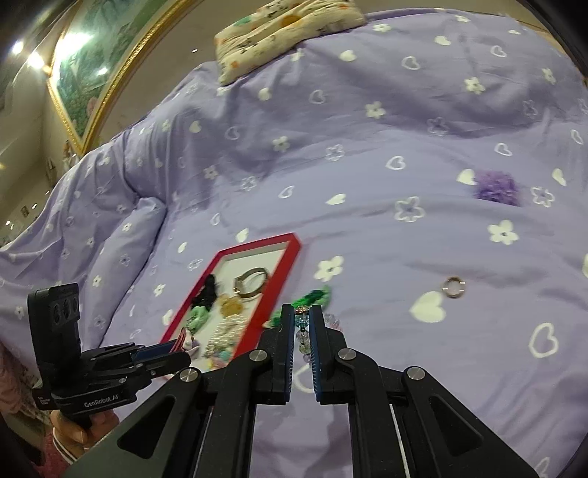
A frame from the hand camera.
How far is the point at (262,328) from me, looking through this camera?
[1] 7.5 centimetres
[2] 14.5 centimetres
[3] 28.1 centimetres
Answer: 3
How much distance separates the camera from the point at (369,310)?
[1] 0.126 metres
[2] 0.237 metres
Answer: 2
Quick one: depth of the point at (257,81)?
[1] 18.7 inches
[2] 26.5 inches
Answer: 1
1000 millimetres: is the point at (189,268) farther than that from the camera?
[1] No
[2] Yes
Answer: 1
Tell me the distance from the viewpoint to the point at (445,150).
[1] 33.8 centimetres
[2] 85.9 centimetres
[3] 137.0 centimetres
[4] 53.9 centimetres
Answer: 1
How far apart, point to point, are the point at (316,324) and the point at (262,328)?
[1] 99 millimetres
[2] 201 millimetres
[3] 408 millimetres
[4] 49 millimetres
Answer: 2
